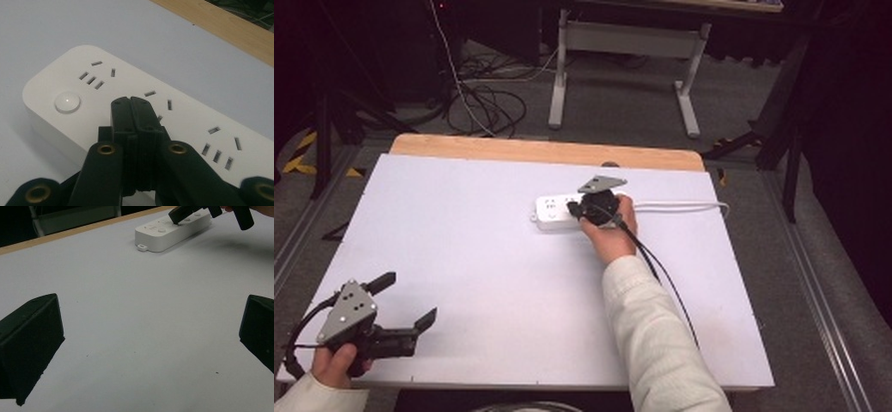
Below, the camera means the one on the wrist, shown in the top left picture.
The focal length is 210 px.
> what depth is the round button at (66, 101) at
It's 12 centimeters away.
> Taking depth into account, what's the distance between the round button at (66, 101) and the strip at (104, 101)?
It comes to 2 centimeters.
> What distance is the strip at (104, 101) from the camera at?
The depth is 13 centimeters.
